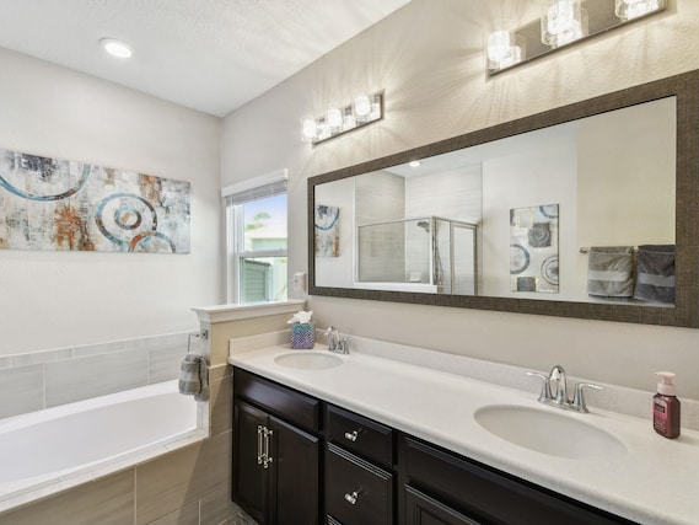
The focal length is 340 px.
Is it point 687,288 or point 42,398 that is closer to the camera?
point 687,288

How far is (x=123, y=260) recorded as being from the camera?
8.26 ft

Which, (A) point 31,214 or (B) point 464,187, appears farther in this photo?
(A) point 31,214

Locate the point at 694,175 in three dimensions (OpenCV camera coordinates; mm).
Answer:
(1025, -260, 1014)

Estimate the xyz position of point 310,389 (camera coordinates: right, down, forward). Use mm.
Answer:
(-160, 514, 1405)

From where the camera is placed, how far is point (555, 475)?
2.61 ft

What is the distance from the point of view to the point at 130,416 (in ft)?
7.52

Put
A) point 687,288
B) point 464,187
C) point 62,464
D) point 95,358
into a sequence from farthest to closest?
1. point 95,358
2. point 62,464
3. point 464,187
4. point 687,288

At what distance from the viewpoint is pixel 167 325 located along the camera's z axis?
2.73 m

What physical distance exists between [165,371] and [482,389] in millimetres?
2384

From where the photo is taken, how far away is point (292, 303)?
2199 mm

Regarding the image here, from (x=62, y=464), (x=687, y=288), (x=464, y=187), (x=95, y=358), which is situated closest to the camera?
(x=687, y=288)

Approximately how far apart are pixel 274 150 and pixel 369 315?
4.75 ft

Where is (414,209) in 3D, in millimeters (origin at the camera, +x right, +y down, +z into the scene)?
(329, -269, 1741)

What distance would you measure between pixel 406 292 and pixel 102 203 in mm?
2193

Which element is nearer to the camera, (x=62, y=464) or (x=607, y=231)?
(x=607, y=231)

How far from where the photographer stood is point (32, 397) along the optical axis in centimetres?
211

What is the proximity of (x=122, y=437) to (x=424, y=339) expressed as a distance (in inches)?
81.0

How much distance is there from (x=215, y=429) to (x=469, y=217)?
1.70 meters

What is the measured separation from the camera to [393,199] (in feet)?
6.03

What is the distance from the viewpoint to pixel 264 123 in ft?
8.65

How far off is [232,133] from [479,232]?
7.72 feet

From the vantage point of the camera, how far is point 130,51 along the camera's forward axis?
2.12 metres
